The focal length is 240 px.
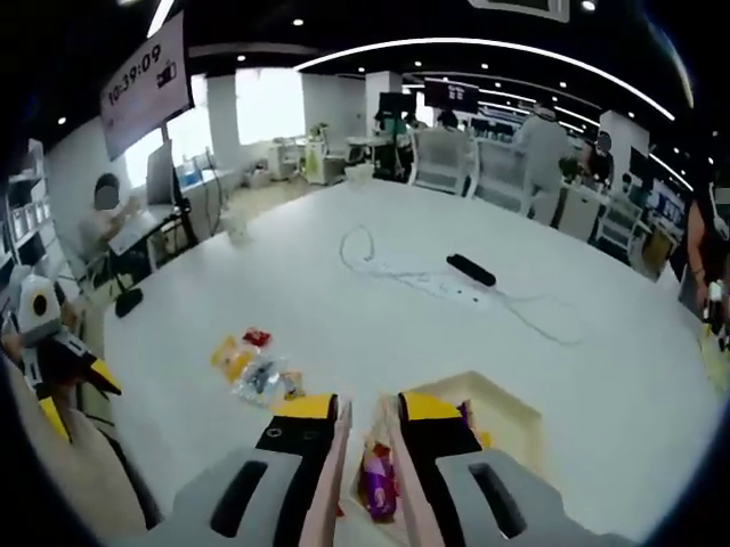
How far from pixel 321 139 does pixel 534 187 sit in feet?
10.626

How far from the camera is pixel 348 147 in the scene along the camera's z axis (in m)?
3.306

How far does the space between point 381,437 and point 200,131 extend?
5.067 m

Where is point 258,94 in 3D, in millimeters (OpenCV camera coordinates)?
(-2259, -3855, 3439)

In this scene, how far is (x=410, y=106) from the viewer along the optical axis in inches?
121.04

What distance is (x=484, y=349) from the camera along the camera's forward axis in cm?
31.5

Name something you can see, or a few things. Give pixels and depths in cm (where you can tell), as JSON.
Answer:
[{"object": "packets", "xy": [254, 367], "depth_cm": 28.0}, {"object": "tray", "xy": [505, 413], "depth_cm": 21.9}, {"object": "cable", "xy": [402, 277]}, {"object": "purple wrapped snack", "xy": [374, 483], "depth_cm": 15.8}]

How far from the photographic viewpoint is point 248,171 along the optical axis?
161.67 inches

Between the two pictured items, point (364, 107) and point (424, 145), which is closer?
point (424, 145)

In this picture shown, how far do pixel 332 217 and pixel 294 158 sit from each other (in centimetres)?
415.0

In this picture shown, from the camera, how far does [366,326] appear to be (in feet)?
1.178

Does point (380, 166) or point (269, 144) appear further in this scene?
point (269, 144)

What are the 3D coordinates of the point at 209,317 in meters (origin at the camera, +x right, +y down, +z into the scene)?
(-0.288, 0.064, 0.366)

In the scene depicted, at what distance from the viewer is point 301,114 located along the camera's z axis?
438.0cm

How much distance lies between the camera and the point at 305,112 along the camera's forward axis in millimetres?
4379

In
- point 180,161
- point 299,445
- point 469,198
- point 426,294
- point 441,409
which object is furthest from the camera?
point 180,161

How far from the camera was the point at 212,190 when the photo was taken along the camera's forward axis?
1.781 metres

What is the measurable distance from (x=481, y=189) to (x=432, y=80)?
4.920 ft
